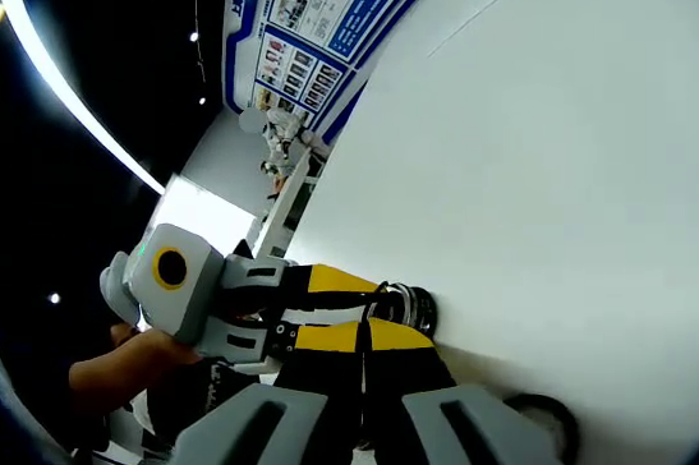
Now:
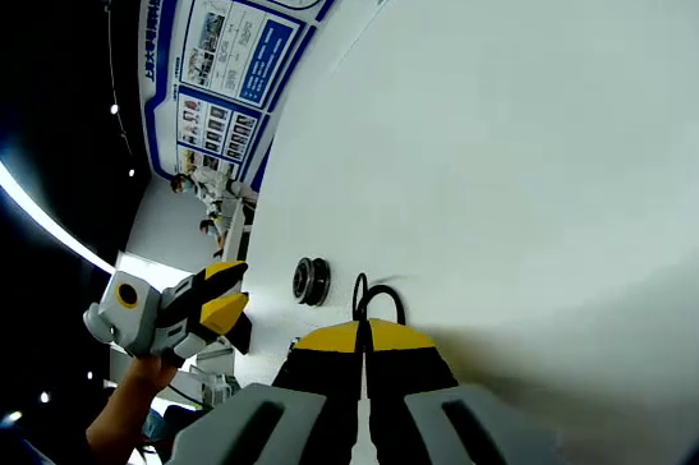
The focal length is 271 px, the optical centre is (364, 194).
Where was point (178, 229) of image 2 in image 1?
[239, 162]
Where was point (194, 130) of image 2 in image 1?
[275, 71]
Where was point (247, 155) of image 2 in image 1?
[325, 106]
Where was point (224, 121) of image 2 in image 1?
[307, 68]
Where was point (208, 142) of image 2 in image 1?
[287, 85]
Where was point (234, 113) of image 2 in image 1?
[319, 62]
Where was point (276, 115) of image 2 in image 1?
[364, 73]
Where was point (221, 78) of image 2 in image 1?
[312, 25]
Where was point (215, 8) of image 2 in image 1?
out of view
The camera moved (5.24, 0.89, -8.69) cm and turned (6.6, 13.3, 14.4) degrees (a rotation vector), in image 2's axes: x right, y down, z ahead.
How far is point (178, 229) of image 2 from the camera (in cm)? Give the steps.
In image 1: (239, 162)
Lens distortion: too large to triangulate
Depth by eye ≈ 349.8 cm
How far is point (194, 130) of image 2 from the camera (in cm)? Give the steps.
In image 1: (275, 71)
Lens distortion: too large to triangulate
Depth by eye ≈ 282.2 cm
